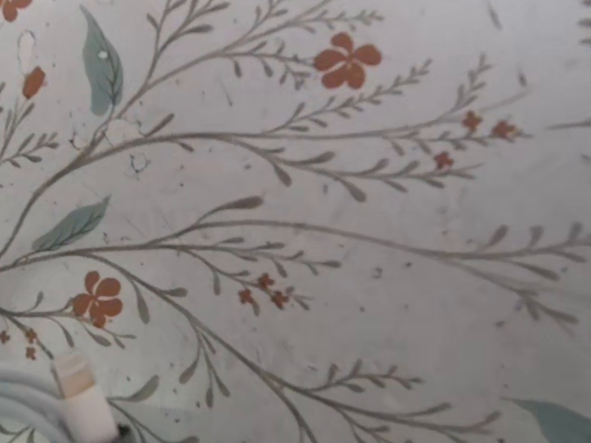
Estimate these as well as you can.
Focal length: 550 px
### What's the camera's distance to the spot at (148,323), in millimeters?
About 148 millimeters

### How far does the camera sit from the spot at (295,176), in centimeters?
About 15.0 centimeters

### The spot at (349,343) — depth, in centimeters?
About 14.5 centimeters

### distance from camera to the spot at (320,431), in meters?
About 0.143 meters

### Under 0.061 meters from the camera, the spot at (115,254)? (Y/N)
N

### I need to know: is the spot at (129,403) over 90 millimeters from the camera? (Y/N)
Y

